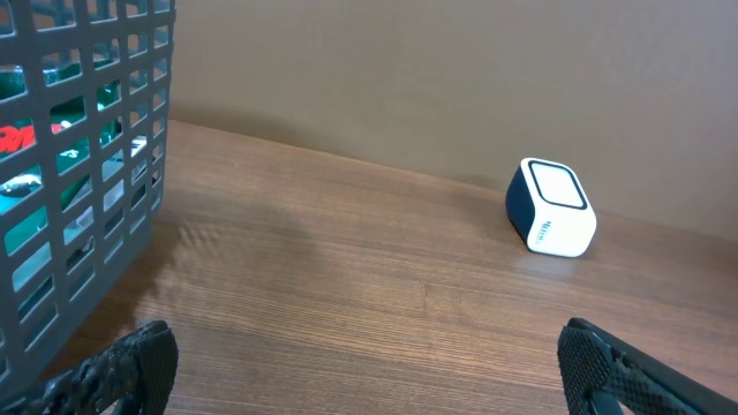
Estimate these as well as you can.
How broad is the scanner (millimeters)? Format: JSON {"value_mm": 119}
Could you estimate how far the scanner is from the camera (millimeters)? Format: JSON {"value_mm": 475}
